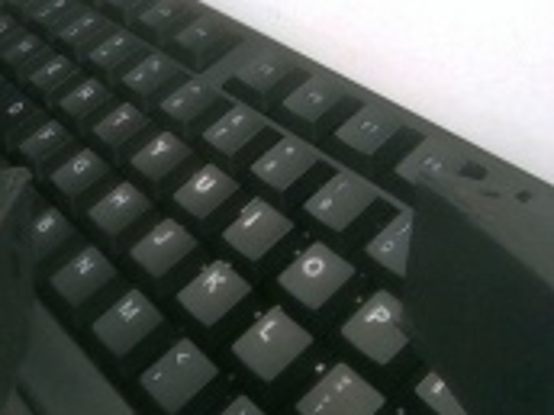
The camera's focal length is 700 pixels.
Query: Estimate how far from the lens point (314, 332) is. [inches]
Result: 6.3 in.
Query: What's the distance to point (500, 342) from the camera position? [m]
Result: 0.084 m.
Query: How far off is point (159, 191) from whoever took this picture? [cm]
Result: 18.7 cm.
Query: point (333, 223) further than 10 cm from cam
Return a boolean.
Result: True
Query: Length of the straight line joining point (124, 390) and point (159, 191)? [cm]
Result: 5.5 cm.
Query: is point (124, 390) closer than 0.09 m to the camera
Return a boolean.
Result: False
